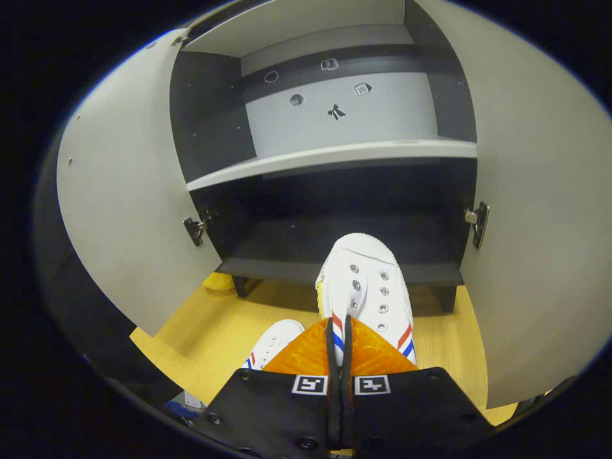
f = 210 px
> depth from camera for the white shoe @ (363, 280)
roughly 0.151 meters
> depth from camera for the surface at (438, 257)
roughly 0.269 meters
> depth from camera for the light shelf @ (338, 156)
roughly 0.215 meters
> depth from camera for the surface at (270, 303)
roughly 0.415 meters
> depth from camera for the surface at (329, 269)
roughly 0.158 meters
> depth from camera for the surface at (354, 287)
roughly 0.145 meters
